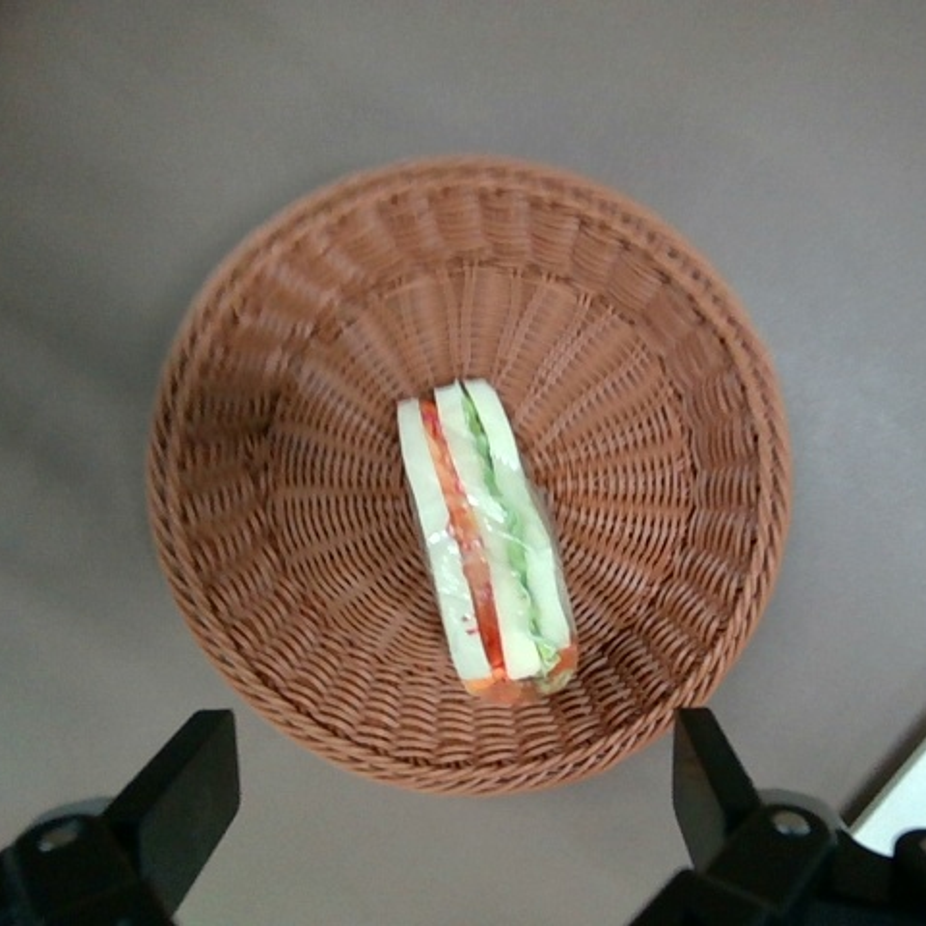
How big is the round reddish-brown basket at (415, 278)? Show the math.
Actual size ≈ 28.8 cm
Edges: (149, 475), (788, 475)
Size in the image = 788 − 149 = 639 px
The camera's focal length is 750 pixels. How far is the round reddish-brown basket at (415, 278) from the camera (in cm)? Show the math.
Distance from the camera = focal length × actual size / size in the image = 750 × 28.8 / 639 = 33.8 cm
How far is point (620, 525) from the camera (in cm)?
37.8
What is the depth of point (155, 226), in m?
0.373
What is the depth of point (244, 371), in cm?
35.2
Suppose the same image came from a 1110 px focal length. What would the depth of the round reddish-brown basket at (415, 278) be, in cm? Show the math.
Distance from the camera = focal length × actual size / size in the image = 1110 × 28.8 / 639 = 50.0 cm
